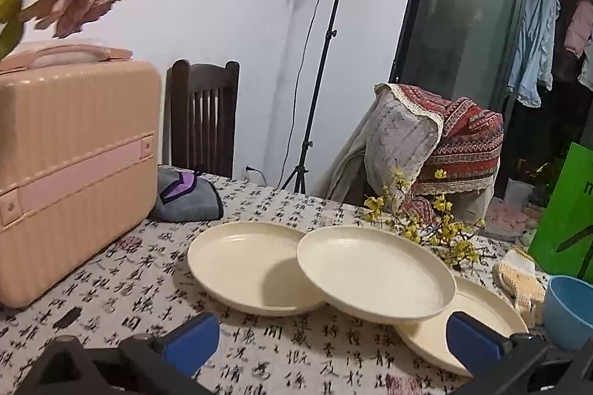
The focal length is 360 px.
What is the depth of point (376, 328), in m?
0.405
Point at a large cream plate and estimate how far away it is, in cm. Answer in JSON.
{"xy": [372, 274], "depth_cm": 44.7}
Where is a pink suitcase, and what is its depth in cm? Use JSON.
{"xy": [56, 147], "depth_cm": 26.5}
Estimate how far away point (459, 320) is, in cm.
12.6
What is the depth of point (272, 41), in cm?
150.6
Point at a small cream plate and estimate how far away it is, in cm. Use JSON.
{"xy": [475, 296], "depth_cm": 48.6}
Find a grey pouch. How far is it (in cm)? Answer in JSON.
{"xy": [186, 196], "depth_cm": 56.8}
